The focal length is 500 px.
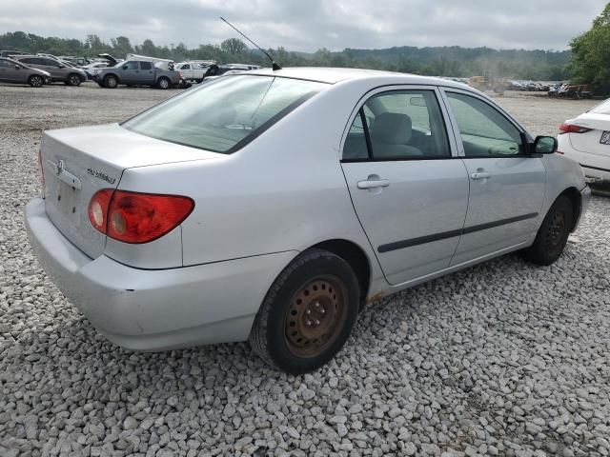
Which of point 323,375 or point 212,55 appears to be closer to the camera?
point 323,375

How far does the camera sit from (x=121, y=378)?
2547mm

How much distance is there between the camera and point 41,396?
238cm

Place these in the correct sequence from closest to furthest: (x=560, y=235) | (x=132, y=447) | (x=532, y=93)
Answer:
(x=132, y=447) < (x=560, y=235) < (x=532, y=93)

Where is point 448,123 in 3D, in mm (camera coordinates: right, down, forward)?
(925, -679, 3193)

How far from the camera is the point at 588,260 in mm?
4594

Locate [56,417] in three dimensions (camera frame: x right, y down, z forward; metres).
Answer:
(-1.13, 0.86, 2.25)

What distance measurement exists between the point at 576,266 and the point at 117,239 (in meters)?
4.01

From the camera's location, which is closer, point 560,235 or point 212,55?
point 560,235

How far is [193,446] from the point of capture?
2143 mm

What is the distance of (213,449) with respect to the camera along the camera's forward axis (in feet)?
6.99

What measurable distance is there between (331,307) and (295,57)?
3556 mm

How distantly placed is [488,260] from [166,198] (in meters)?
2.90

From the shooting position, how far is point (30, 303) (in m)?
3.21

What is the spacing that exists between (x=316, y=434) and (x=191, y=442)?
0.56 m

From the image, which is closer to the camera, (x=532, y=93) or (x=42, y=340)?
(x=42, y=340)

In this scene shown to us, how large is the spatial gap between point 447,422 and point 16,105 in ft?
55.3

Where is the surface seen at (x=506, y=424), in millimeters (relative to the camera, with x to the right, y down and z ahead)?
(979, 951, 2404)

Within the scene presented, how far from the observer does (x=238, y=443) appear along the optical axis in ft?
7.14

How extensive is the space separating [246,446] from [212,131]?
152cm

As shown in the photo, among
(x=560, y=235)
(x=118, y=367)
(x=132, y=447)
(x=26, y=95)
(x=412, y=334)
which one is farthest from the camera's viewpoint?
(x=26, y=95)

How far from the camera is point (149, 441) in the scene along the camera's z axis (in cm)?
216

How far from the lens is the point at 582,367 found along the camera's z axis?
2900 mm
